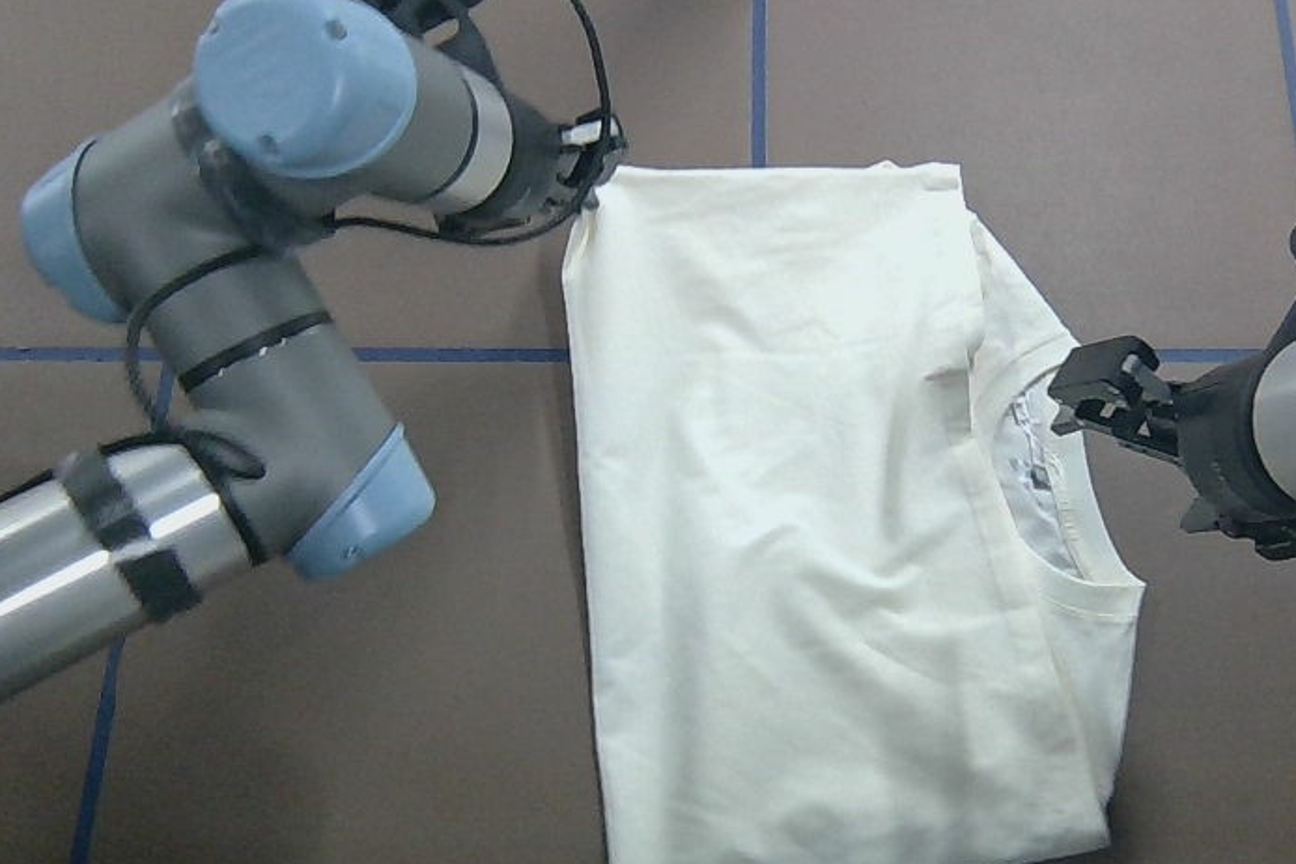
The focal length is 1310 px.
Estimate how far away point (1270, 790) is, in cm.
79.4
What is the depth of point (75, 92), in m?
0.974
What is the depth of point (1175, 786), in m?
0.796
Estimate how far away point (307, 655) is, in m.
0.821
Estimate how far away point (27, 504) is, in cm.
54.9
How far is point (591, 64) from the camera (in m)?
0.985
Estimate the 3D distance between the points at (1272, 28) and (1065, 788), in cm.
61.2
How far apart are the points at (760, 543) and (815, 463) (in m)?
0.074
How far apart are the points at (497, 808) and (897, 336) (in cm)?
40.6
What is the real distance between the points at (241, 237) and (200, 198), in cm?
2.2
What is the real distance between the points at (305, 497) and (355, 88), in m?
0.181
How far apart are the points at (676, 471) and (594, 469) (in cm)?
5.3
